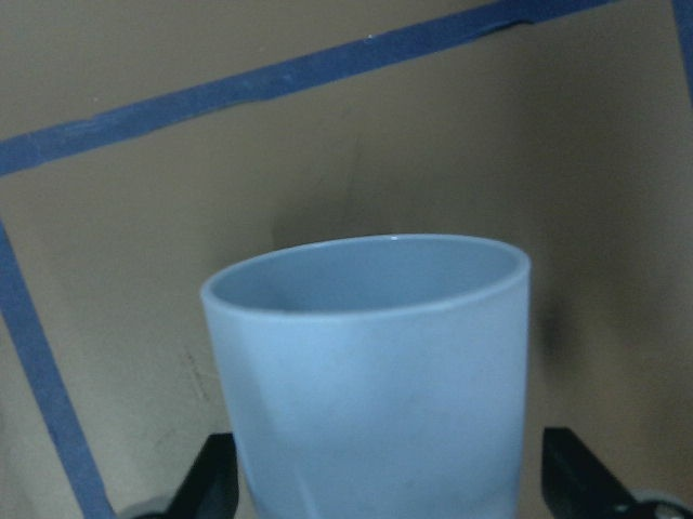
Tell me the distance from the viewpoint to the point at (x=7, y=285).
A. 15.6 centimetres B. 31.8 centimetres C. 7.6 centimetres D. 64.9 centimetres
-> A.
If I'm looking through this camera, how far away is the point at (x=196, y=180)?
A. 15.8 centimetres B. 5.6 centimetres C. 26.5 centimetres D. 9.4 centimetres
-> A.
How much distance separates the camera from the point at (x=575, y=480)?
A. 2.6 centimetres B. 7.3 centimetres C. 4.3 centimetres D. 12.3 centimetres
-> D.
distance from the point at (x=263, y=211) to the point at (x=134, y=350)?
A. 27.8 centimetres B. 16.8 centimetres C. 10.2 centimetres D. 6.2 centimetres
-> D.
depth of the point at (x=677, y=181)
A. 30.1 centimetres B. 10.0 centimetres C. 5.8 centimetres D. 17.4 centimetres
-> D.
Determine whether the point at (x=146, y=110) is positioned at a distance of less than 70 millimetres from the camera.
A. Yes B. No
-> B.
